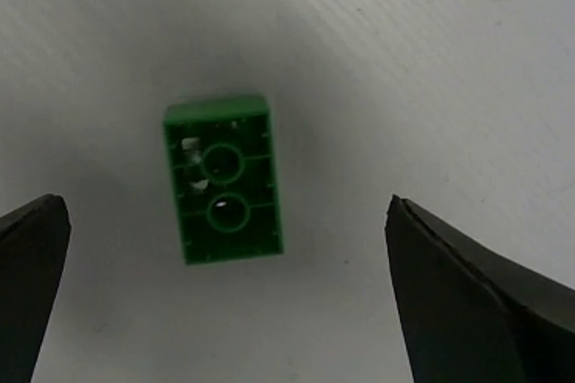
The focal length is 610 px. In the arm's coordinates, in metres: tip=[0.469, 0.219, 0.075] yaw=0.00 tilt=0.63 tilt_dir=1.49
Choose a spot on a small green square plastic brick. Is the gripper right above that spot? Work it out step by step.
Small green square plastic brick: pixel (217, 138)
Going straight down, the gripper lands at: (223, 169)
Offset right in the picture ≈ -0.002 m
Offset up in the picture ≈ 0.010 m
Picture right, in the arm's axes = (cos(yaw), sin(yaw)) = (cos(0.00), sin(0.00)) = (1.000, 0.000)
Picture up, in the arm's axes = (-sin(yaw), cos(yaw)) = (0.000, 1.000)
Move = offset right × picture right + offset up × picture up = -0.002 × (1.000, 0.000) + 0.010 × (0.000, 1.000) = (-0.002, 0.010) m
Target = tip + move = (0.469, 0.219) + (-0.002, 0.010) = (0.467, 0.229) m
Length of the move = √((-0.002)² + 0.010²) = 0.010 m
Lined up (within 0.02 m)? 0.010 < 0.02, so yes
